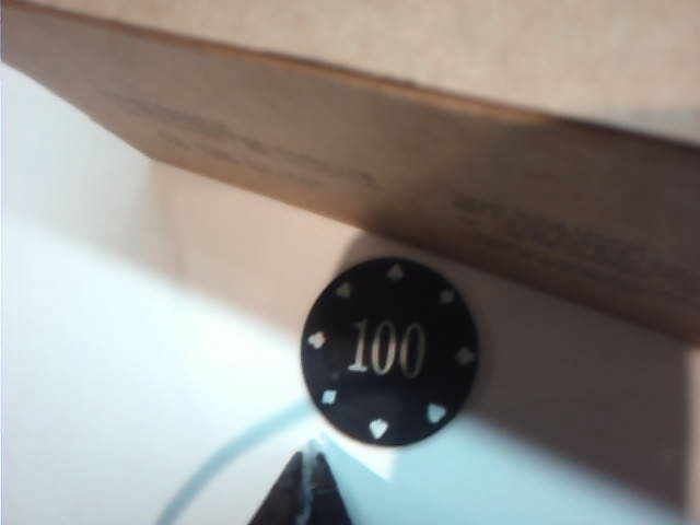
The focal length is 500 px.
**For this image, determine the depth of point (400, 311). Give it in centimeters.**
10.0 cm

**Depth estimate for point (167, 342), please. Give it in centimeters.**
11.7 cm

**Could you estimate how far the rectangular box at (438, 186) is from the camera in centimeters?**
5.9 cm

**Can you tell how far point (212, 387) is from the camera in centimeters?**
11.1 cm

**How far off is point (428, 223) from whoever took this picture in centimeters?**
7.8 cm

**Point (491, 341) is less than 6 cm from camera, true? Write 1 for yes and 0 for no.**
0

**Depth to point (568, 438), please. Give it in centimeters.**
8.8 cm

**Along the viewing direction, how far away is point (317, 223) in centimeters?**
11.1 cm

